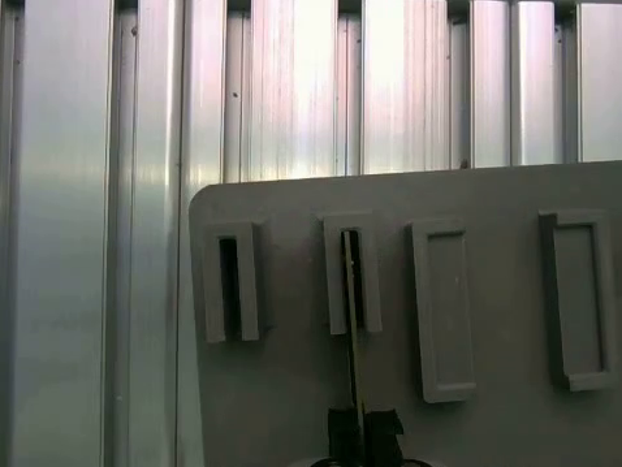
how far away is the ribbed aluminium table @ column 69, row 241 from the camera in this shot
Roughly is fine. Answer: 0.18 m
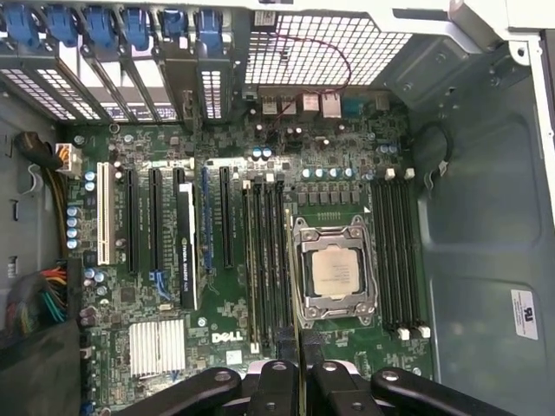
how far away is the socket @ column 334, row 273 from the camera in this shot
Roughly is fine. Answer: 0.31 m
